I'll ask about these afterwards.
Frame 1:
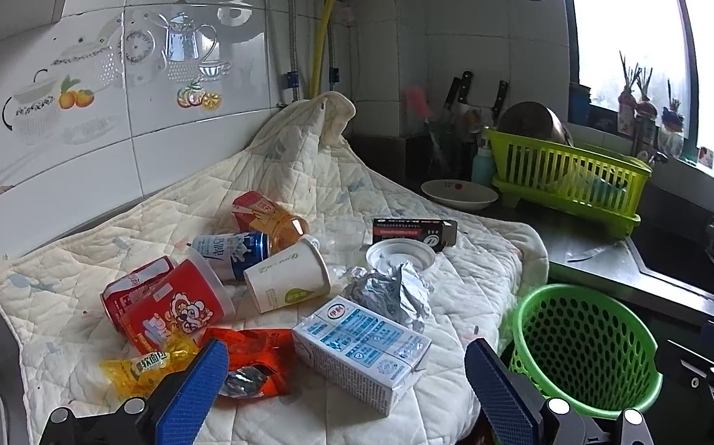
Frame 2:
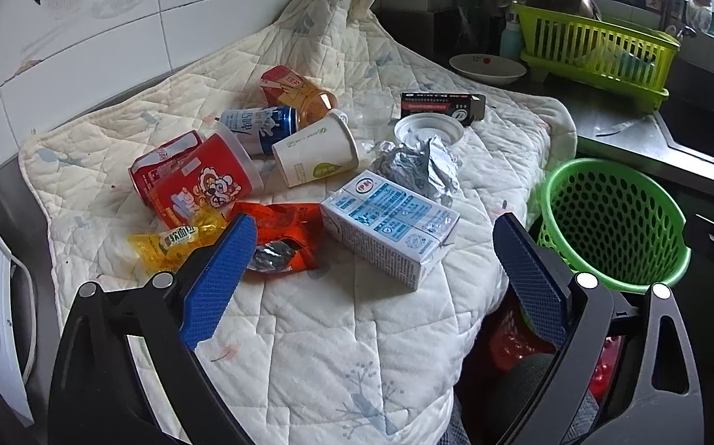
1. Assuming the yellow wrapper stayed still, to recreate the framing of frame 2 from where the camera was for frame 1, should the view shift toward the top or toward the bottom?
toward the bottom
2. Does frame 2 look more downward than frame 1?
yes
